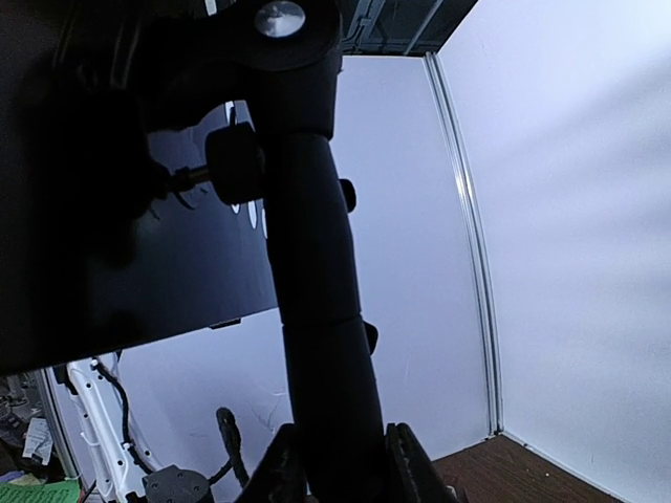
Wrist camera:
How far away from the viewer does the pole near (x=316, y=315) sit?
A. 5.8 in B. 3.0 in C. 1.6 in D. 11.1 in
B
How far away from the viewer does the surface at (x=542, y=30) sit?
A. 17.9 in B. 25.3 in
A
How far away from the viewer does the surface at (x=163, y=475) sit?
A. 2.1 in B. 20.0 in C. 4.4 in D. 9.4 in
D
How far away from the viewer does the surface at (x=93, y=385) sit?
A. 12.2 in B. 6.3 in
A
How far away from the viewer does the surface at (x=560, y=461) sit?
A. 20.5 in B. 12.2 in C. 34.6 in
A
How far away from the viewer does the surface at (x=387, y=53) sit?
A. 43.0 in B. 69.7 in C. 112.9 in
C
